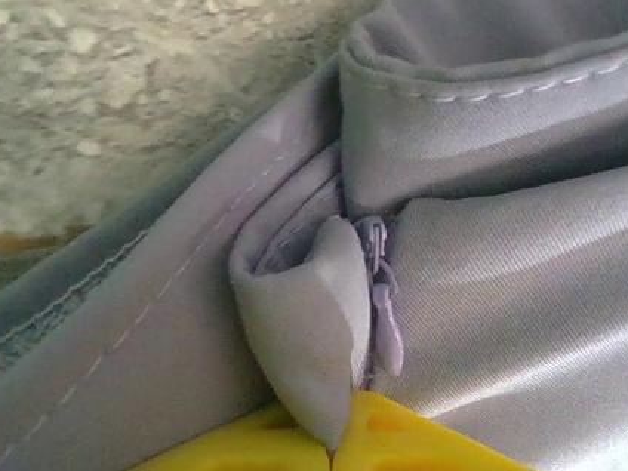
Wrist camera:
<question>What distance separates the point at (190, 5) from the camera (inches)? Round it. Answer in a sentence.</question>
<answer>The camera is separated from the point at (190, 5) by 3 inches.</answer>
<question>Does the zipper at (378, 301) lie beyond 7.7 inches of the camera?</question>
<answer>no</answer>
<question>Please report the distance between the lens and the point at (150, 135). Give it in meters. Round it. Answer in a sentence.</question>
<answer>The range from the camera to the point at (150, 135) is 0.08 meters.</answer>
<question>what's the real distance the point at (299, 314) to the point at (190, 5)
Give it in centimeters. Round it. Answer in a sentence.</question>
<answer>From the point at (299, 314) to the point at (190, 5) it is 5 centimeters.</answer>
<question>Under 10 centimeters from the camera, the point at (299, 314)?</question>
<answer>yes</answer>
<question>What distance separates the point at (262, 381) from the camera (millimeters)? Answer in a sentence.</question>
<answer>The point at (262, 381) is at a depth of 79 millimeters.</answer>
